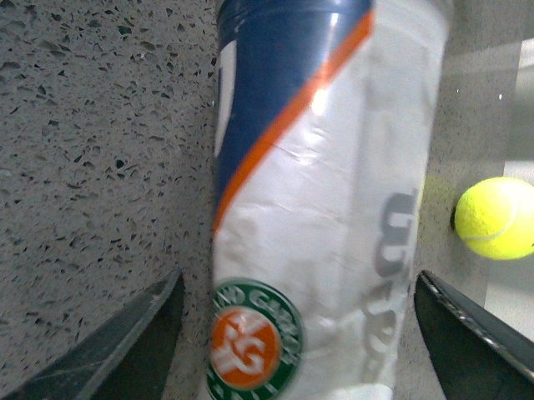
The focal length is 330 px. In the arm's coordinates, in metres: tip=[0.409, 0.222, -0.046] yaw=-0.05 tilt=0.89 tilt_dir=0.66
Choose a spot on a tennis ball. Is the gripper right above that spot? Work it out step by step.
Tennis ball: at (494, 216)
Where the gripper would land: (293, 278)
Error right in the image ≈ 0.222 m
Error up in the image ≈ 0.017 m
Image right, in the arm's axes = (cos(yaw), sin(yaw)) = (cos(-0.05), sin(-0.05)) = (0.999, -0.050)
Image up, in the arm's axes = (-sin(yaw), cos(yaw)) = (0.050, 0.999)
Move = error right · image right + error up · image up = 0.222 · (0.999, -0.050) + 0.017 · (0.050, 0.999) = (0.223, 0.006) m
New position = tip + move = (0.409, 0.222) + (0.223, 0.006) = (0.632, 0.228) m
Distance to move = √(0.223² + 0.006²) = 0.223 m
Lined up (within 0.02 m)? 0.223 ≥ 0.02, so no
